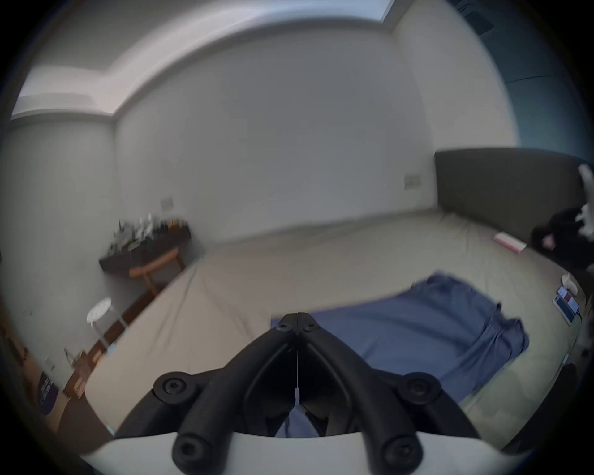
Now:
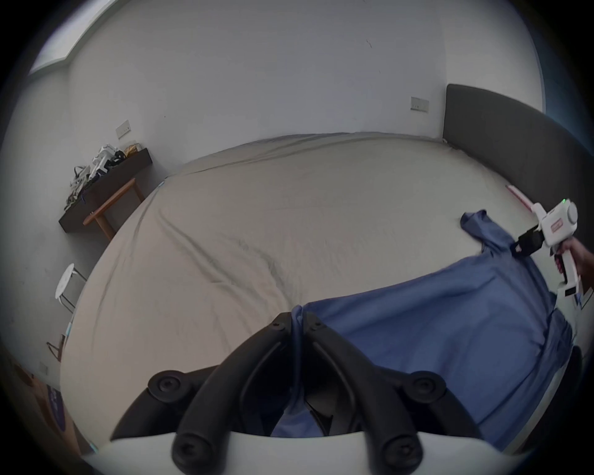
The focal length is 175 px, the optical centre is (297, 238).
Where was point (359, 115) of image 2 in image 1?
[360, 201]
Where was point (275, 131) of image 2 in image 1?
[293, 220]
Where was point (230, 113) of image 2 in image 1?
[256, 204]
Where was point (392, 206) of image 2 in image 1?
[365, 289]
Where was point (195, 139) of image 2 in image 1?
[228, 223]
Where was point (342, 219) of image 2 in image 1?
[328, 301]
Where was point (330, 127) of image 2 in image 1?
[337, 215]
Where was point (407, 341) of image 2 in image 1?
hidden
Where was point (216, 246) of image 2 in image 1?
[248, 315]
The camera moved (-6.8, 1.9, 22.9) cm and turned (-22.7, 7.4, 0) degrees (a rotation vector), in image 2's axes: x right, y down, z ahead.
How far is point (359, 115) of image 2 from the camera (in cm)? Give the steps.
Match in image 1: (360, 201)
Lens distortion: too large to triangulate
Depth by eye ≈ 90.5 cm
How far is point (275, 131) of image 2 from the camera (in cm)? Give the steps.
Match in image 1: (293, 220)
Lens distortion: too large to triangulate
Depth by eye ≈ 96.8 cm
